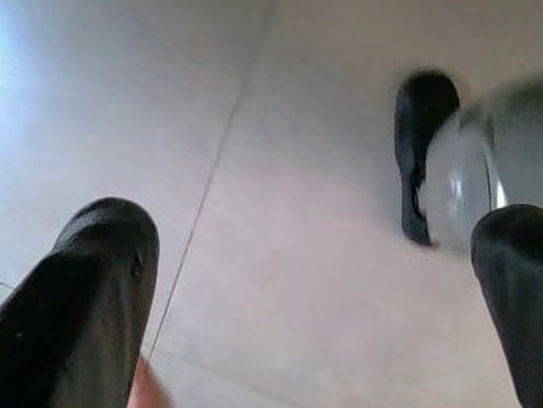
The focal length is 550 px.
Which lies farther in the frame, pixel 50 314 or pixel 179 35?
pixel 179 35

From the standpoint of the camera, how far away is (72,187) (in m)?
0.667

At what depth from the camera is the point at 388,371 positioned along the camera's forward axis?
0.656 meters

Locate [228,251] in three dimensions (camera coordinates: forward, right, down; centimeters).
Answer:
(66.2, -5.1, 5.7)

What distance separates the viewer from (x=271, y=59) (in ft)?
2.031

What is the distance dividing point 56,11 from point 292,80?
0.285 metres

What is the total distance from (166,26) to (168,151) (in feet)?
0.470

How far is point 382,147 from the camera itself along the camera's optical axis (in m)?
0.617

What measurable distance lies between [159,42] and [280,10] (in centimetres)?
14.4

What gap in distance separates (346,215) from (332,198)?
26 mm

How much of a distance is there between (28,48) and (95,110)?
10.5cm

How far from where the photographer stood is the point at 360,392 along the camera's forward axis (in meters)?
0.665

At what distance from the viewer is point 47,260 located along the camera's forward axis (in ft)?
0.254

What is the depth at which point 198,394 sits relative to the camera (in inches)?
27.31

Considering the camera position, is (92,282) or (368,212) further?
(368,212)

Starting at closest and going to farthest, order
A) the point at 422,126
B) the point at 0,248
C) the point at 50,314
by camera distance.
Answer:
the point at 50,314 → the point at 422,126 → the point at 0,248

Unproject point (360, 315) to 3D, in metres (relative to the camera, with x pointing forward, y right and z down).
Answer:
(0.650, 0.107, 0.133)

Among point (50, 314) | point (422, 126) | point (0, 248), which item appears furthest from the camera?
point (0, 248)

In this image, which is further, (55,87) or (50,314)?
(55,87)

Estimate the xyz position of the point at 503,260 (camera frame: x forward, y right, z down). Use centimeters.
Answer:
(9.0, 3.9, 0.9)

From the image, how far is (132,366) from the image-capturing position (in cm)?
9.3

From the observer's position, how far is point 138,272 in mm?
91

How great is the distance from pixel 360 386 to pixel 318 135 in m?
0.309
